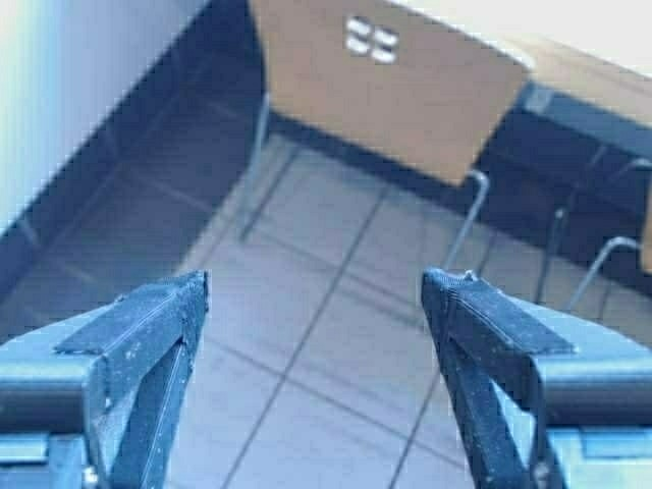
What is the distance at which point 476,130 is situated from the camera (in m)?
0.961

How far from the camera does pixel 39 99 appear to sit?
119.0cm

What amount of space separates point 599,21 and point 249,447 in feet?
3.031

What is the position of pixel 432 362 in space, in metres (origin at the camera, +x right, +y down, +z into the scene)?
(0.217, 0.200, 1.392)

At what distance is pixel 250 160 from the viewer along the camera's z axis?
5.228 ft

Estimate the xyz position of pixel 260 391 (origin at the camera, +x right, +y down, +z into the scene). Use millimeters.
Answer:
(-129, 249, 1328)

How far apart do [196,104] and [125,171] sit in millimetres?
253

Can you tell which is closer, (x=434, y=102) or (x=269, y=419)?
(x=434, y=102)

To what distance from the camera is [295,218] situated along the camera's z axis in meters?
1.523

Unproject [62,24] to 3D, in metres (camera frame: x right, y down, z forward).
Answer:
(-0.453, -0.413, 1.164)

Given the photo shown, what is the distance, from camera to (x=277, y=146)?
1616mm

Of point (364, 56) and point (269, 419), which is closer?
point (364, 56)

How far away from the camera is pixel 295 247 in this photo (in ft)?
4.884

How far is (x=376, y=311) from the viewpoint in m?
1.432

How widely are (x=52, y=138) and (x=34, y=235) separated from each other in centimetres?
20.7

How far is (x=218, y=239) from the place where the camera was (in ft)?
4.853

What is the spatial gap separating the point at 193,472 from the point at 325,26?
817 mm

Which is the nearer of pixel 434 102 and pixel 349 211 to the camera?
pixel 434 102

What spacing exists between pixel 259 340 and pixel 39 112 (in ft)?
1.942

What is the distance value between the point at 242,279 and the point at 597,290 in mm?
781

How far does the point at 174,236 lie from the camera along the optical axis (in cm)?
147.3
